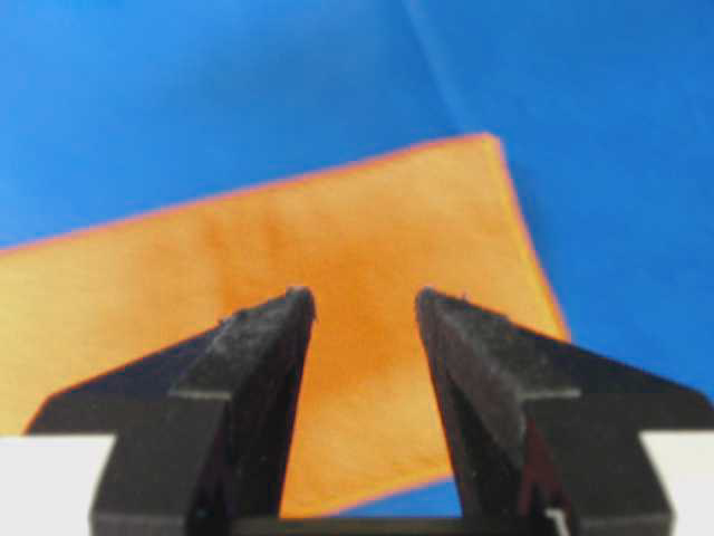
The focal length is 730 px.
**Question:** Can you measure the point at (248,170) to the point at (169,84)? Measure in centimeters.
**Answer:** 6.3 cm.

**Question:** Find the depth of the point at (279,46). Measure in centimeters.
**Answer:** 36.5 cm.

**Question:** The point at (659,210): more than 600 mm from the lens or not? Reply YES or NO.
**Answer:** NO.

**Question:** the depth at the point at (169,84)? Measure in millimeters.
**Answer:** 356 mm.

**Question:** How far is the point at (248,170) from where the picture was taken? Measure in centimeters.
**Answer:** 34.0 cm.

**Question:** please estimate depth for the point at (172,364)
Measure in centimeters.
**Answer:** 10.2 cm.

